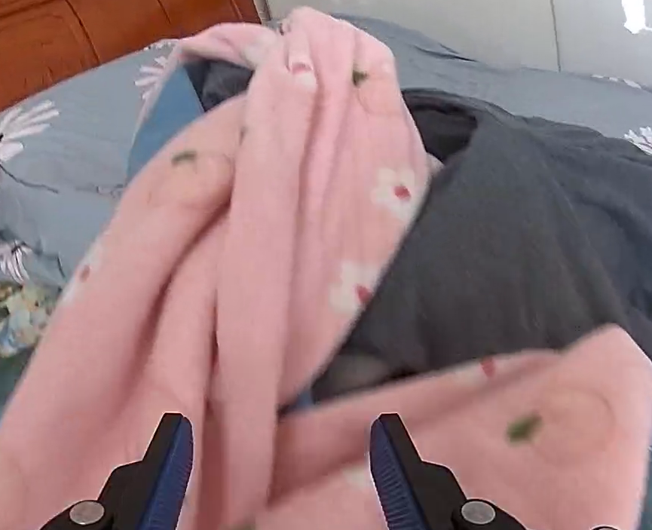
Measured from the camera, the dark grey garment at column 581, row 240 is 28 cm away.
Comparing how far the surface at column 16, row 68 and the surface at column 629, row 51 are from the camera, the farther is the surface at column 629, row 51.
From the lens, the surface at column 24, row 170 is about 62 cm away.
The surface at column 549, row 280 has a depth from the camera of 26 cm.
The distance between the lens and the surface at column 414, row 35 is 125 cm.
